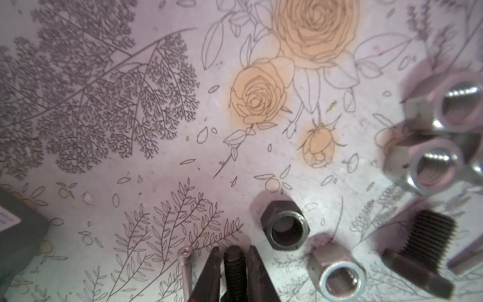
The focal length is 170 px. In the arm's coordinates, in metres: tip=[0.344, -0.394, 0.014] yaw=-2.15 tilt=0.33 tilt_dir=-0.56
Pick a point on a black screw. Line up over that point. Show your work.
Black screw: pixel (235, 272)
Going straight down, the gripper lands at: (236, 251)
Gap right in the image ≈ 0.000 m
Gap up in the image ≈ -0.001 m
Image right, in the arm's axes = (cos(yaw), sin(yaw)) = (cos(-2.15), sin(-2.15)) = (-0.547, -0.837)
Image up, in the arm's axes = (-sin(yaw), cos(yaw)) = (0.837, -0.547)
Move = gap right × image right + gap up × image up = 0.000 × (-0.547, -0.837) + (-0.001) × (0.837, -0.547) = (-0.001, 0.001) m
Goal = tip + move = (0.344, -0.394) + (-0.001, 0.001) = (0.343, -0.393) m
Length of the move = √((-0.001)² + 0.001²) = 0.001 m
Lined up before the move (within 0.02 m)? 0.001 < 0.02, so yes
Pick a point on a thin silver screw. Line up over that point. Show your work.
Thin silver screw: pixel (186, 272)
Going straight down, the gripper lands at: (236, 251)
Gap right in the image ≈ -0.028 m
Gap up in the image ≈ -0.011 m
Image right, in the arm's axes = (cos(yaw), sin(yaw)) = (cos(-2.15), sin(-2.15)) = (-0.547, -0.837)
Image up, in the arm's axes = (-sin(yaw), cos(yaw)) = (0.837, -0.547)
Move = gap right × image right + gap up × image up = -0.028 × (-0.547, -0.837) + (-0.011) × (0.837, -0.547) = (0.006, 0.029) m
Goal = tip + move = (0.344, -0.394) + (0.006, 0.029) = (0.350, -0.365) m
Length of the move = √(0.006² + 0.029²) = 0.030 m
Lined up before the move (within 0.02 m)? 0.030 ≥ 0.02, so no
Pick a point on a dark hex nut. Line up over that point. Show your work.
Dark hex nut: pixel (286, 227)
Going straight down, the gripper lands at: (236, 251)
Gap right in the image ≈ 0.026 m
Gap up in the image ≈ 0.016 m
Image right, in the arm's axes = (cos(yaw), sin(yaw)) = (cos(-2.15), sin(-2.15)) = (-0.547, -0.837)
Image up, in the arm's axes = (-sin(yaw), cos(yaw)) = (0.837, -0.547)
Move = gap right × image right + gap up × image up = 0.026 × (-0.547, -0.837) + 0.016 × (0.837, -0.547) = (-0.001, -0.031) m
Goal = tip + move = (0.344, -0.394) + (-0.001, -0.031) = (0.343, -0.425) m
Length of the move = √((-0.001)² + (-0.031)²) = 0.031 m
Lined up before the move (within 0.02 m)? 0.031 ≥ 0.02, so no
